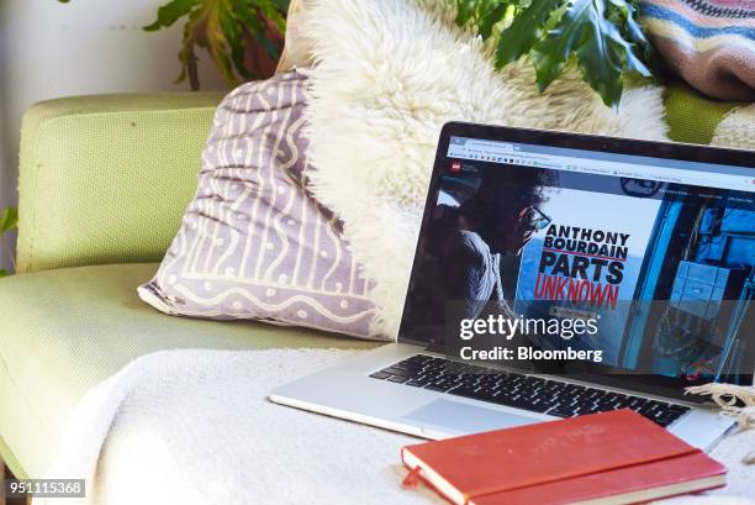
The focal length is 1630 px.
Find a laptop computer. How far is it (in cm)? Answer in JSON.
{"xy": [563, 289], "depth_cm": 151.9}
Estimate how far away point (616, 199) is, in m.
1.509
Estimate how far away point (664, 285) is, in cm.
147.9
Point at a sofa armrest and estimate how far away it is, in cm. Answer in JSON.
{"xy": [109, 177], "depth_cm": 197.2}
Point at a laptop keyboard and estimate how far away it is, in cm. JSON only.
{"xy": [521, 389], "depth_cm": 147.6}
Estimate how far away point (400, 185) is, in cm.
168.3
